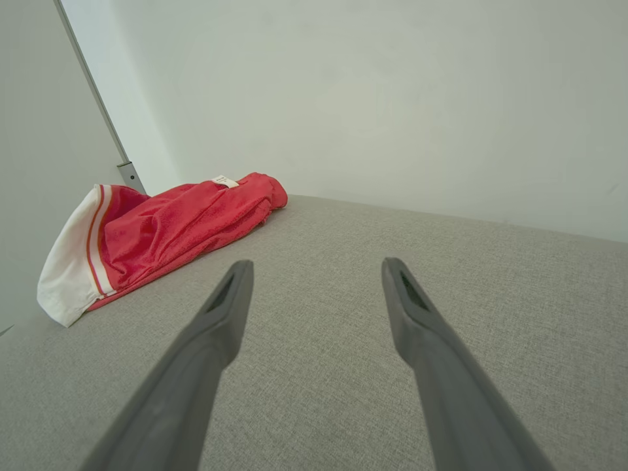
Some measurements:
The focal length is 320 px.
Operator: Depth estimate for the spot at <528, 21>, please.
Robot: ~38.6 centimeters
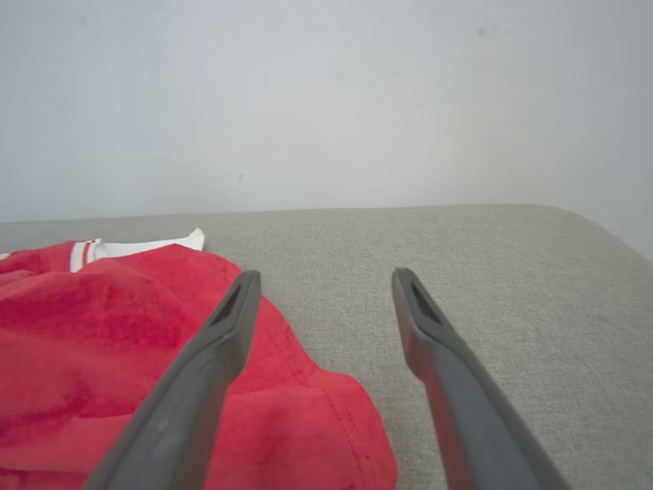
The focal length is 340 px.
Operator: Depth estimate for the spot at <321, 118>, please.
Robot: ~53.6 centimeters
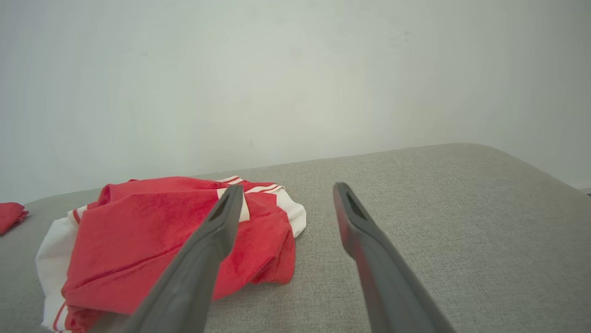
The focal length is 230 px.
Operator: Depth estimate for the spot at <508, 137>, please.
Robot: ~55.6 centimeters
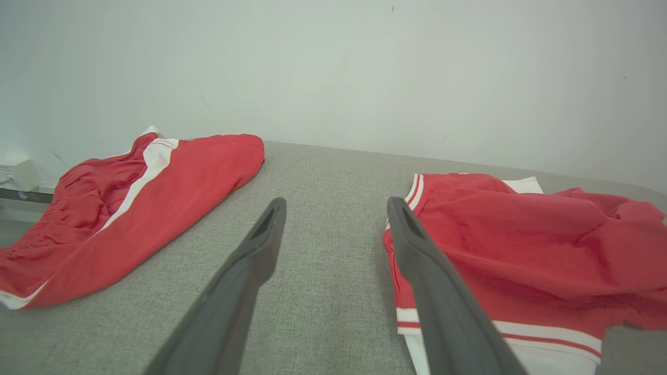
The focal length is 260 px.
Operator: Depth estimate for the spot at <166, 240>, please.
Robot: ~22.7 centimeters
